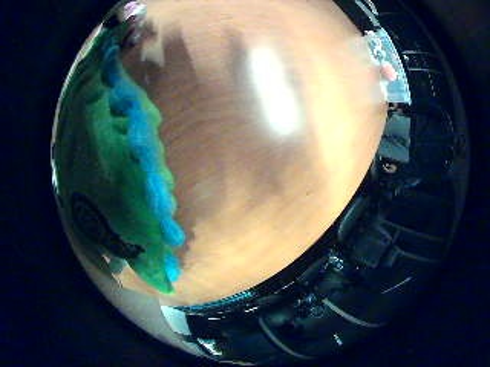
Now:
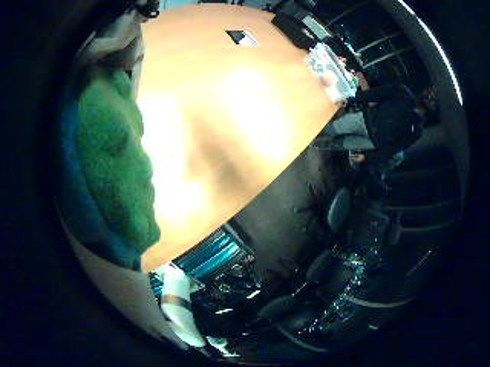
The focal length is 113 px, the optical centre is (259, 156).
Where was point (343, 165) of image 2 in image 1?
hidden
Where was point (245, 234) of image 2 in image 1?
hidden
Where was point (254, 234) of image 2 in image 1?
hidden
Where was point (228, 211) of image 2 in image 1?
[249, 283]
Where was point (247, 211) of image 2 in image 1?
hidden
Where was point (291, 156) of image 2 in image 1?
[359, 180]
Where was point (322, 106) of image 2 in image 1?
[381, 103]
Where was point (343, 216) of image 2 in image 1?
[352, 226]
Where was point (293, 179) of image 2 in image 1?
hidden
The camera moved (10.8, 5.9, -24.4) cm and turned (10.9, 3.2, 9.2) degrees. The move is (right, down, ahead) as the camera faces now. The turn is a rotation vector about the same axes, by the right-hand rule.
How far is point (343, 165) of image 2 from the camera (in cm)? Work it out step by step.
Match in image 1: hidden, so can't triangulate
Depth by eye ≈ 216.4 cm
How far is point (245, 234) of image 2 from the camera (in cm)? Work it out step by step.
Match in image 1: hidden, so can't triangulate
Depth by eye ≈ 110.6 cm
